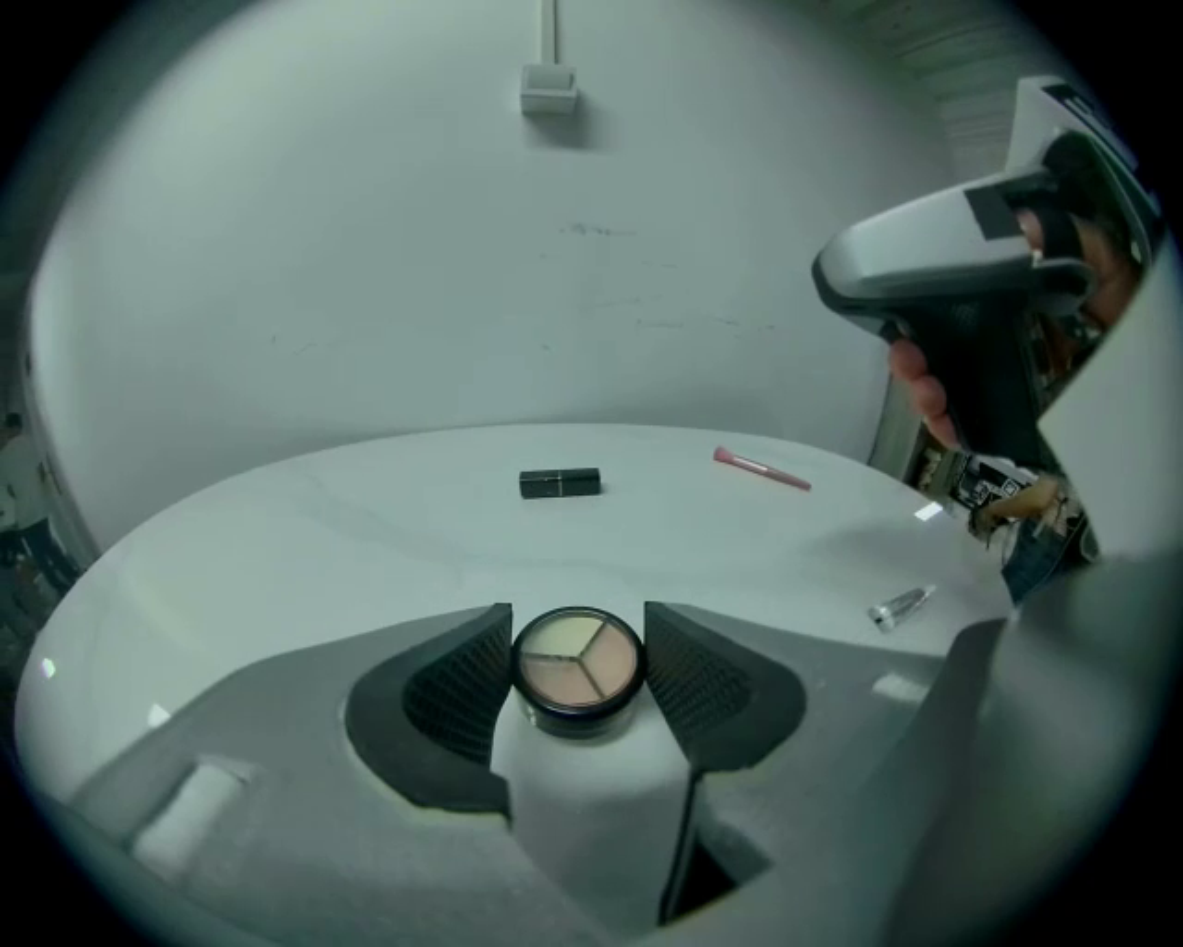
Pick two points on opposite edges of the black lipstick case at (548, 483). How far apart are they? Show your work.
Actual size ≈ 7.2 cm
Endpoints: (519, 485), (599, 481)
Size in pixels = √((599 − 519)² + (485 − 481)²) = 80 px
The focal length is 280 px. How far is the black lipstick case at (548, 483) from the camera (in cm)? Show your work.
Distance = focal length × actual size / size in pixels = 280 × 7.2 / 80 = 25.2 cm
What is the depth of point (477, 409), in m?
0.449
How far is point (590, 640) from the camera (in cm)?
9.4
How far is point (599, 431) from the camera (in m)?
0.428
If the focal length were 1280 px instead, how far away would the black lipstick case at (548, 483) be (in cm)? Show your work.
Distance = focal length × actual size / size in pixels = 1280 × 7.2 / 80 = 115.2 cm
